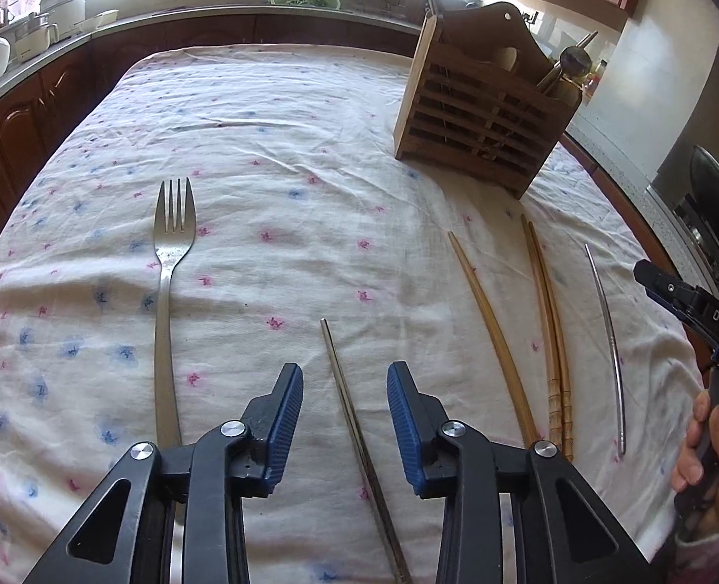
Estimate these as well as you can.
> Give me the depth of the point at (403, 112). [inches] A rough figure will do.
That's 10 in.
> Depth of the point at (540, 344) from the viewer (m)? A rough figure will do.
0.18 m, roughly.
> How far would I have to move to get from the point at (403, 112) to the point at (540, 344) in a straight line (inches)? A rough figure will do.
Close to 9 in.
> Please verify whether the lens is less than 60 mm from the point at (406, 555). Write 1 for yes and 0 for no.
0
